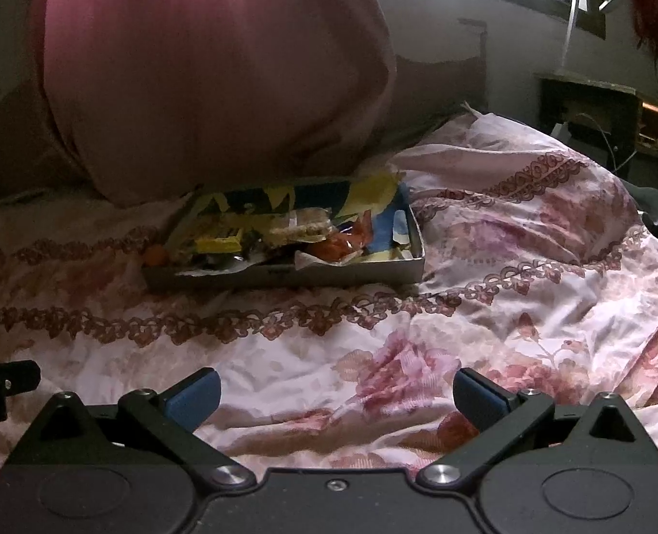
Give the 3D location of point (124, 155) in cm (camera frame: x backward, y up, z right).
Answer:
(-68.7, 25.4, -45.8)

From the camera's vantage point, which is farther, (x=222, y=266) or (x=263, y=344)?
(x=222, y=266)

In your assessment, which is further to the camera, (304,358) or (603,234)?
(603,234)

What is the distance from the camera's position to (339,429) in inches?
9.89

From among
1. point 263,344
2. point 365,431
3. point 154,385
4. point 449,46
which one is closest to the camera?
point 365,431

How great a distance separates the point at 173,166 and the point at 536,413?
844 mm

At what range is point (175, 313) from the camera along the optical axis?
0.385 m

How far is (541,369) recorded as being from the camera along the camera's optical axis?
10.45 inches

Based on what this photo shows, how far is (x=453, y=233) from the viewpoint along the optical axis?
45.8 centimetres

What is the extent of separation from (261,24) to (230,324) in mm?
618

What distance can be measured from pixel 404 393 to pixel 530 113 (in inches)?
41.69

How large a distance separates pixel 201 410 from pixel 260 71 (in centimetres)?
72.9

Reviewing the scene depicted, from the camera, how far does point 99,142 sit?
65.4 centimetres

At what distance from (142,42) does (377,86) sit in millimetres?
539

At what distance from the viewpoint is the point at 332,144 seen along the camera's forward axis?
0.754 m

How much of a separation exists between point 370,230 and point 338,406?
23.6 centimetres

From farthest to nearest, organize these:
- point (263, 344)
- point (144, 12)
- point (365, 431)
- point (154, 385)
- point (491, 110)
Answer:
point (491, 110), point (144, 12), point (263, 344), point (154, 385), point (365, 431)

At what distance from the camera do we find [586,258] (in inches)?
16.85

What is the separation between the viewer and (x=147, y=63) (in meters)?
0.642

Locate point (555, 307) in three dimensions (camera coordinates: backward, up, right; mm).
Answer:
(-359, -45, 264)

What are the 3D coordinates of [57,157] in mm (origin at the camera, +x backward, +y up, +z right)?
(-744, 309, -743)

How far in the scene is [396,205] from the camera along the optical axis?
53.6 centimetres

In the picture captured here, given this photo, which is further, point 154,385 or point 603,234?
point 603,234
